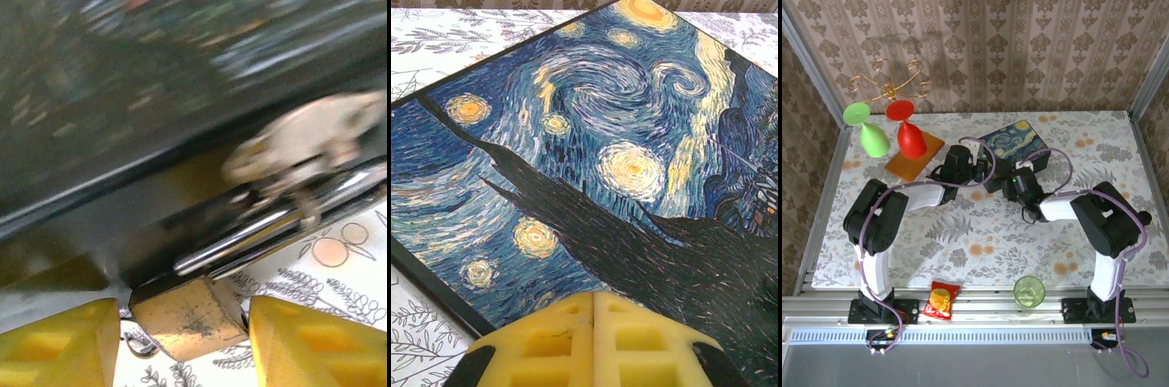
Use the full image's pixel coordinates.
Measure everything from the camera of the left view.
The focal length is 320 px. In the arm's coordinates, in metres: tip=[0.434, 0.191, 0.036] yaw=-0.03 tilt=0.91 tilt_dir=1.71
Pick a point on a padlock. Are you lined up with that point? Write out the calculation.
Padlock: pixel (182, 319)
Where the gripper would land if lowered vertically: (184, 313)
Offset right in the picture ≈ 0.000 m
Offset up in the picture ≈ -0.002 m
Picture right, in the arm's axes = (cos(yaw), sin(yaw)) = (cos(-0.03), sin(-0.03)) = (1.000, -0.030)
Picture up, in the arm's axes = (-sin(yaw), cos(yaw)) = (0.030, 1.000)
Move = offset right × picture right + offset up × picture up = 0.000 × (1.000, -0.030) + (-0.002) × (0.030, 1.000) = (0.000, -0.002) m
Target = tip + move = (0.434, 0.191) + (0.000, -0.002) = (0.434, 0.189) m
Distance to move = √(0.000² + (-0.002)²) = 0.002 m
Lined up (within 0.02 m)? 0.002 < 0.02, so yes
